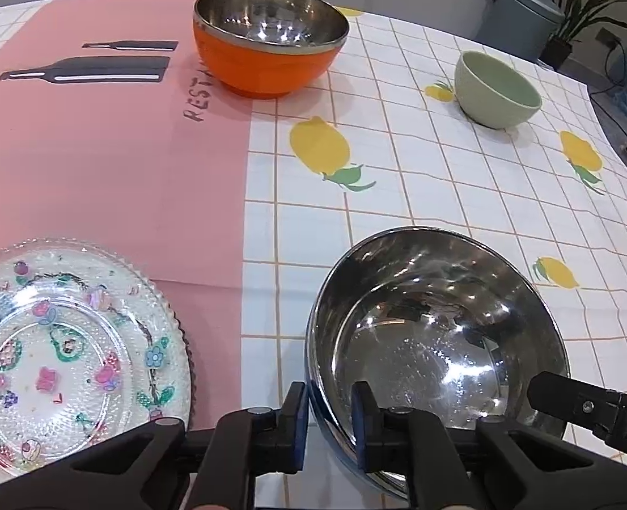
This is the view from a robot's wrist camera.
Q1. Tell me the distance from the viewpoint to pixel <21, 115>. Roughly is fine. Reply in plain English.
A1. Approximately 29 centimetres.

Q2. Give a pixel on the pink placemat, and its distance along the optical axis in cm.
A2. <79, 169>, 27 centimetres

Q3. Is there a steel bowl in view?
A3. Yes

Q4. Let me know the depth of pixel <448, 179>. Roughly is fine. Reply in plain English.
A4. Around 35 centimetres.

